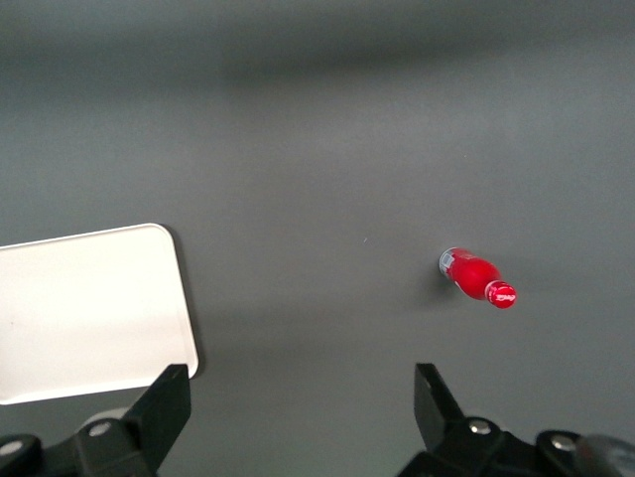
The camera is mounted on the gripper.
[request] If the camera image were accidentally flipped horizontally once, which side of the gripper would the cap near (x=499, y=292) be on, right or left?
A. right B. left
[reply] B.
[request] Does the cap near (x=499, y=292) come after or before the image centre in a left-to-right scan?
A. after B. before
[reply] A.
